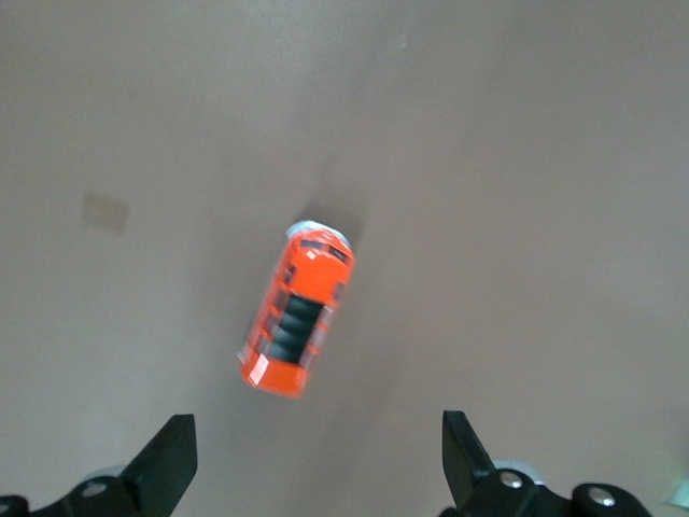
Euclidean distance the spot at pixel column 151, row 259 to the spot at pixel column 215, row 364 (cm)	9.8
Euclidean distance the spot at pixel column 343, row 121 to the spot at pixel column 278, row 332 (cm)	15.9
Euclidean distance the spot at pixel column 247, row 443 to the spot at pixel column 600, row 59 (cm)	42.8
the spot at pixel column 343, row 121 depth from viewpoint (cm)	30.6
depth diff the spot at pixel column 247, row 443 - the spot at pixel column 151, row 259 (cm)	5.2
